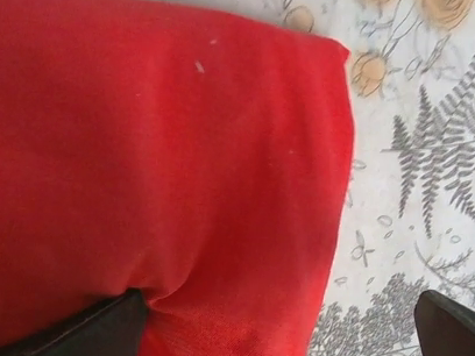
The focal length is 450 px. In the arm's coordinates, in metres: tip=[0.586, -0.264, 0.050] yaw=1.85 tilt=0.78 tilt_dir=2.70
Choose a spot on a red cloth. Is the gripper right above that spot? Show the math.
Red cloth: at (114, 143)
Going straight down, the gripper lands at: (274, 295)
Offset right in the image ≈ -0.044 m
Offset up in the image ≈ 0.052 m
Image right, in the arm's axes = (cos(yaw), sin(yaw)) = (cos(1.85), sin(1.85)) = (-0.276, 0.961)
Image up, in the arm's axes = (-sin(yaw), cos(yaw)) = (-0.961, -0.276)
Move = offset right × image right + offset up × image up = -0.044 × (-0.276, 0.961) + 0.052 × (-0.961, -0.276) = (-0.038, -0.057) m
New position = tip + move = (0.586, -0.264) + (-0.038, -0.057) = (0.548, -0.321) m
Distance to move = √((-0.038)² + (-0.057)²) = 0.069 m
Lined up (within 0.02 m)? 0.069 ≥ 0.02, so no
